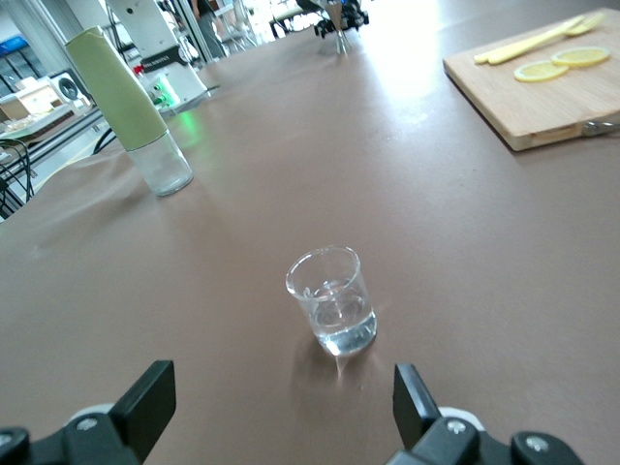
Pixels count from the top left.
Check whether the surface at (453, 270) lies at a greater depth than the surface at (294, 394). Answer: Yep.
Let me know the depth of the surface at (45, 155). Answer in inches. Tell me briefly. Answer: Estimated at 62 inches.
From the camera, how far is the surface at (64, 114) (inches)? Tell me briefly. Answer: 73 inches.
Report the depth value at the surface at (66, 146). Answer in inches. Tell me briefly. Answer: About 69 inches.
